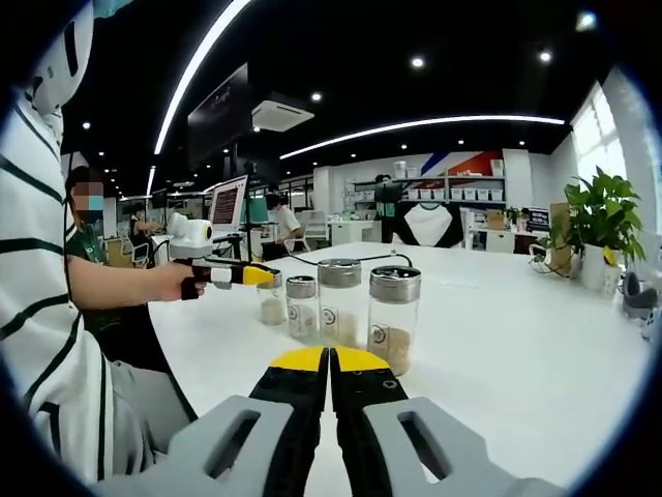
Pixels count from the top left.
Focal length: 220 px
Could you estimate how far the surface at [262, 327] is from the camera in centimeters? Reply in plain English.
Answer: It's 34.1 cm away.
How far from the surface at [172, 337] is the surface at [444, 272] in centimeters? Reply in plain English.
Answer: Looks like 71.3 cm.
The surface at [172, 337] is how far from the camera in centimeters? Reply in plain English.
Answer: Roughly 27.7 cm.
For the surface at [444, 272] and the surface at [432, 196], which is farther from the camera? Reply in plain English.
Answer: The surface at [432, 196] sits farther back.
How far away from the viewer does the surface at [172, 178] sit in centimeters? Reply in plain English.
Answer: Its depth is about 453.6 cm.
Where along the depth axis is the surface at [455, 155], counting from the camera in centimeters? Reply in plain English.
Answer: About 425.4 cm from the camera.
does the surface at [230, 355] exceed 57 cm in distance from the camera
(yes/no)
Answer: No.
